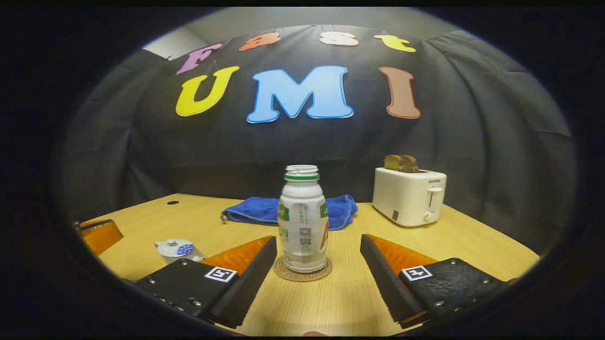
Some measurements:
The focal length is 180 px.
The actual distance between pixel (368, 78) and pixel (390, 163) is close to 35.2 cm.
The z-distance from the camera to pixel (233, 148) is 62.1 cm.
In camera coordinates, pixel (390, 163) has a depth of 43.4 cm.
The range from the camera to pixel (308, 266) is 19.8 cm.
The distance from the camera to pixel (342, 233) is 34.8 cm.
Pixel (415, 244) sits 25.7 cm from the camera.
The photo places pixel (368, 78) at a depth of 51.2 cm.
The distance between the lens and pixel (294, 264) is 20.1 cm.
